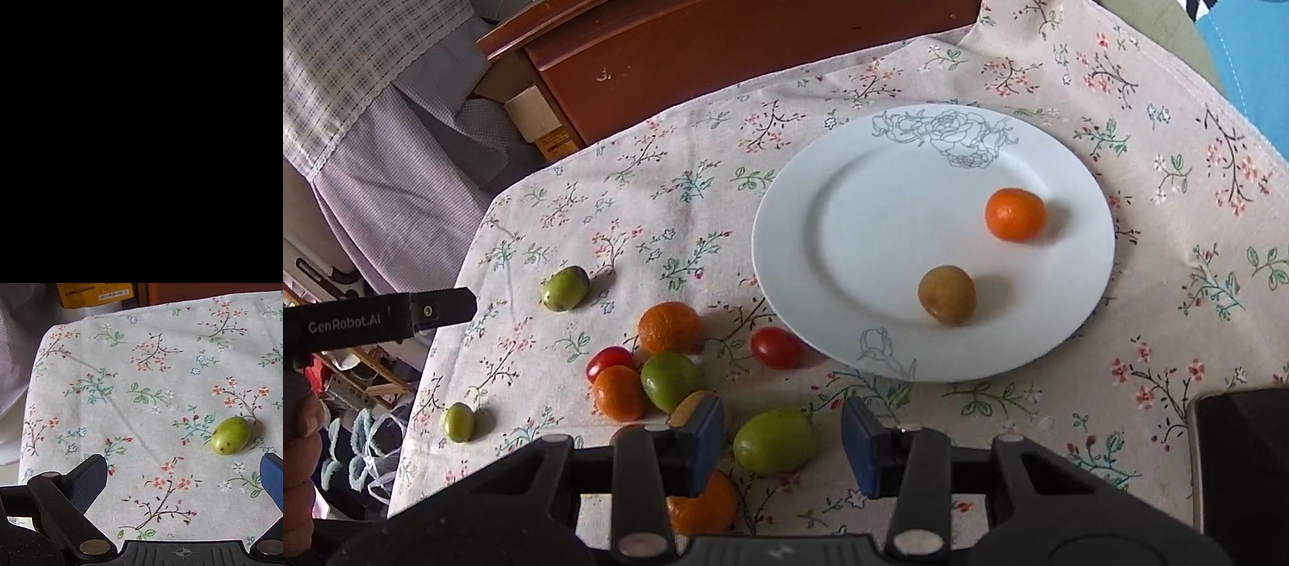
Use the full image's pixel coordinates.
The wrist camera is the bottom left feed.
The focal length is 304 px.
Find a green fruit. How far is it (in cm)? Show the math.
Position in the image: (230, 435)
Edges: (211, 447), (249, 425)
Size in pixels = √((249 - 211)² + (447 - 425)²) = 44 px
Real size ≈ 3.6 cm
Distance = focal length · real size / size in pixels = 304 · 3.6 / 44 = 24.9 cm
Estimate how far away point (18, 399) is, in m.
0.489
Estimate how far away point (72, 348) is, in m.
0.322
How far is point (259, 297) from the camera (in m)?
0.371
